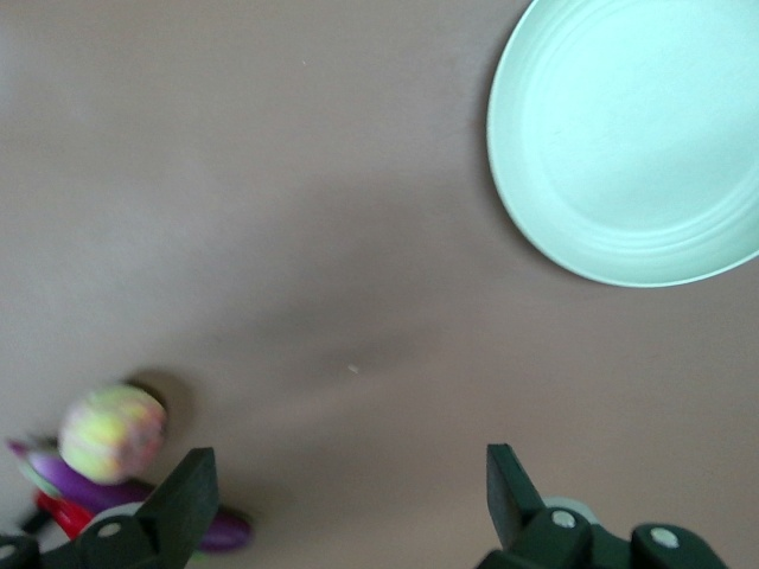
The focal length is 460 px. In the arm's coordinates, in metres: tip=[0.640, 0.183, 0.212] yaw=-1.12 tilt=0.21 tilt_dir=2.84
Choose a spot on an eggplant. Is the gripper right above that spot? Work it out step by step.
Eggplant: at (132, 497)
Where the gripper would land: (403, 291)
Gap right in the picture ≈ -0.254 m
Gap up in the picture ≈ -0.201 m
Picture right, in the arm's axes = (cos(yaw), sin(yaw)) = (cos(-1.12), sin(-1.12)) = (0.436, -0.900)
Picture up, in the arm's axes = (-sin(yaw), cos(yaw)) = (0.900, 0.436)
Move = gap right × picture right + gap up × picture up = -0.254 × (0.436, -0.900) + (-0.201) × (0.900, 0.436) = (-0.292, 0.141) m
Target = tip + move = (0.640, 0.183) + (-0.292, 0.141) = (0.348, 0.324) m
Distance to move = √((-0.292)² + 0.141²) = 0.324 m
Lined up (within 0.02 m)? 0.324 ≥ 0.02, so no
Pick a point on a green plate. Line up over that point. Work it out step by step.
Green plate: at (629, 142)
Where the gripper would land: (403, 291)
Gap right in the picture ≈ 0.157 m
Gap up in the picture ≈ 0.112 m
Picture right, in the arm's axes = (cos(yaw), sin(yaw)) = (cos(-1.12), sin(-1.12)) = (0.436, -0.900)
Picture up, in the arm's axes = (-sin(yaw), cos(yaw)) = (0.900, 0.436)
Move = gap right × picture right + gap up × picture up = 0.157 × (0.436, -0.900) + 0.112 × (0.900, 0.436) = (0.169, -0.092) m
Target = tip + move = (0.640, 0.183) + (0.169, -0.092) = (0.809, 0.091) m
Distance to move = √(0.169² + (-0.092)²) = 0.192 m
Lined up to begin with (within 0.02 m)? 0.192 ≥ 0.02, so no
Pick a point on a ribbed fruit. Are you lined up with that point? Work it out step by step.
Ribbed fruit: at (114, 432)
Where the gripper would land: (403, 291)
Gap right in the picture ≈ -0.228 m
Gap up in the picture ≈ -0.106 m
Picture right, in the arm's axes = (cos(yaw), sin(yaw)) = (cos(-1.12), sin(-1.12)) = (0.436, -0.900)
Picture up, in the arm's axes = (-sin(yaw), cos(yaw)) = (0.900, 0.436)
Move = gap right × picture right + gap up × picture up = -0.228 × (0.436, -0.900) + (-0.106) × (0.900, 0.436) = (-0.195, 0.159) m
Target = tip + move = (0.640, 0.183) + (-0.195, 0.159) = (0.445, 0.342) m
Distance to move = √((-0.195)² + 0.159²) = 0.252 m
Lined up (within 0.02 m)? 0.252 ≥ 0.02, so no
